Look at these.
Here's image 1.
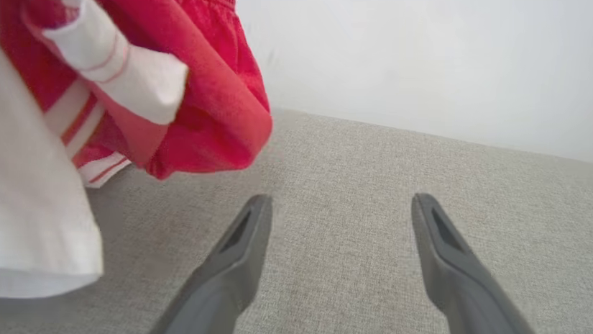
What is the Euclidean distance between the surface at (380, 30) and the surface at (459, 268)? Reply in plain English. Estimated: 447 millimetres.
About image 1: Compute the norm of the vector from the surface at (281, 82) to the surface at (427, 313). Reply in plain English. 434 millimetres or so.
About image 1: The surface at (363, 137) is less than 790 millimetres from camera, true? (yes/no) yes
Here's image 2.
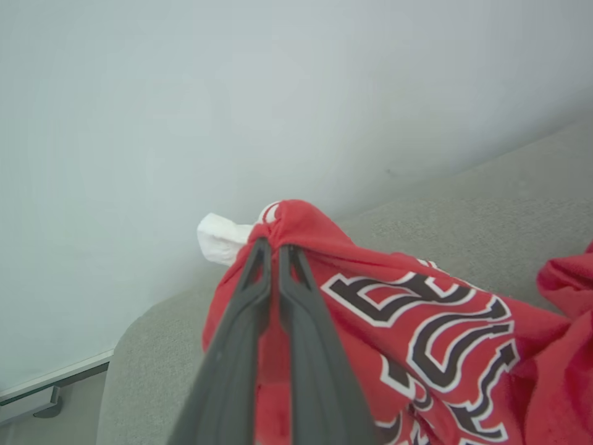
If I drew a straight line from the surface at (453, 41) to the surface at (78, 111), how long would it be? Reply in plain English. Around 481 millimetres.
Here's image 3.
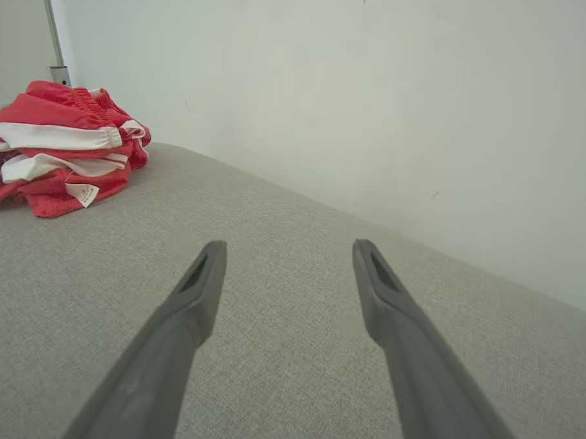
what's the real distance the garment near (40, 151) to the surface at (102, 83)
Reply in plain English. They're about 754 millimetres apart.
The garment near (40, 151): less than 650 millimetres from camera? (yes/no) yes
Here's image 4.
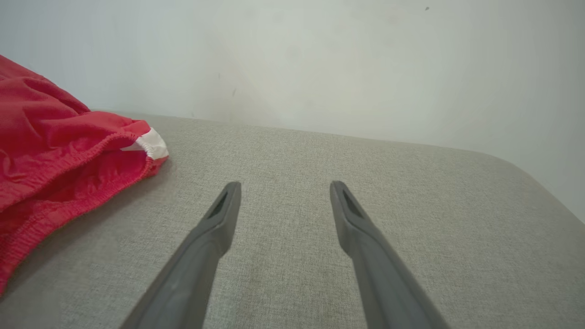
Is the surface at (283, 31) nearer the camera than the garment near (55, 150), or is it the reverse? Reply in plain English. The closer one is the garment near (55, 150).
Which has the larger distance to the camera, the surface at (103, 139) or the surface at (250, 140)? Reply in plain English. That's the surface at (250, 140).
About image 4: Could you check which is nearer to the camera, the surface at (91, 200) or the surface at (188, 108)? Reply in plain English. Looks like the surface at (91, 200).
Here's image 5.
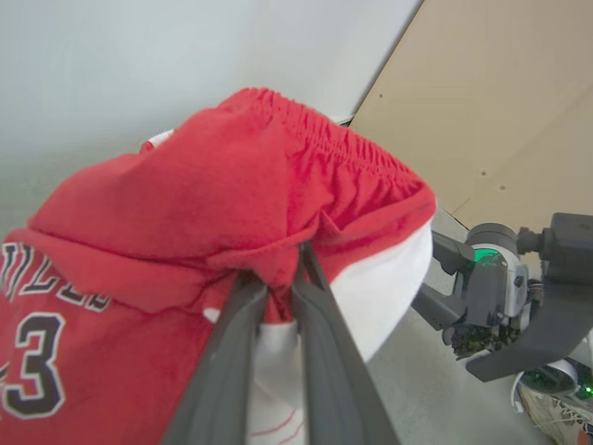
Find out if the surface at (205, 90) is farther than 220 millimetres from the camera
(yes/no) yes
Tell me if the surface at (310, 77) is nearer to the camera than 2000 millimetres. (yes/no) yes
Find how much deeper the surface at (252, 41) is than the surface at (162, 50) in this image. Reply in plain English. About 116 millimetres.
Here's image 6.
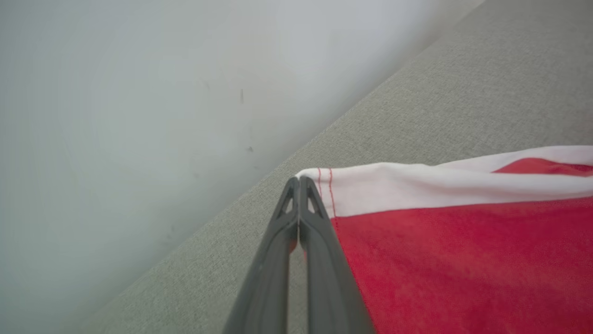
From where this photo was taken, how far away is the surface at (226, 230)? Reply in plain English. About 193 millimetres from the camera.
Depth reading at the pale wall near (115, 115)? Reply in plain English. Roughly 219 millimetres.
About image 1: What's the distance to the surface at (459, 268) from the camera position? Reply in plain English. 74 millimetres.
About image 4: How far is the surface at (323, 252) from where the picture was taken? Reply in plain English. Depth: 183 millimetres.
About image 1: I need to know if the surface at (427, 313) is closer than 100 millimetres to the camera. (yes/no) no
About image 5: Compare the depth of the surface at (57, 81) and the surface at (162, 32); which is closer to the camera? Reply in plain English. Going with the surface at (57, 81).
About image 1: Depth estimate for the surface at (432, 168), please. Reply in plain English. Roughly 295 millimetres.
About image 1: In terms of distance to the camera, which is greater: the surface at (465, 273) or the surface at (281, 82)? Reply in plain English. The surface at (281, 82).
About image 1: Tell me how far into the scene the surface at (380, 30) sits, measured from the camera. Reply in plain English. Around 462 millimetres.
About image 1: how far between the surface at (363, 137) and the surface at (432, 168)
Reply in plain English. Estimated: 77 millimetres.
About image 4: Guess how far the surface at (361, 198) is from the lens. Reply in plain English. About 239 millimetres from the camera.
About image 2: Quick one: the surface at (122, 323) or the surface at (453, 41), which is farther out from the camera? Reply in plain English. The surface at (122, 323) is further away.
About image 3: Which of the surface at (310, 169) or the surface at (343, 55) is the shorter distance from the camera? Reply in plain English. I'd say the surface at (343, 55).
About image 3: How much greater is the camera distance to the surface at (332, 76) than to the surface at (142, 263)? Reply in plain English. By about 244 millimetres.
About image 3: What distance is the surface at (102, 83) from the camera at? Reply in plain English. That's 911 millimetres.
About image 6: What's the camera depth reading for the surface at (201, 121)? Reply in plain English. Estimated at 278 millimetres.
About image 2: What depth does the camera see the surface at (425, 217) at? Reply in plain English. I'd estimate 346 millimetres.
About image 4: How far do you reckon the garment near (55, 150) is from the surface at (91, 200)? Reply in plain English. Roughly 52 millimetres in a straight line.
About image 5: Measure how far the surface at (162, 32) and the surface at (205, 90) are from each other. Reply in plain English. Approximately 142 millimetres.
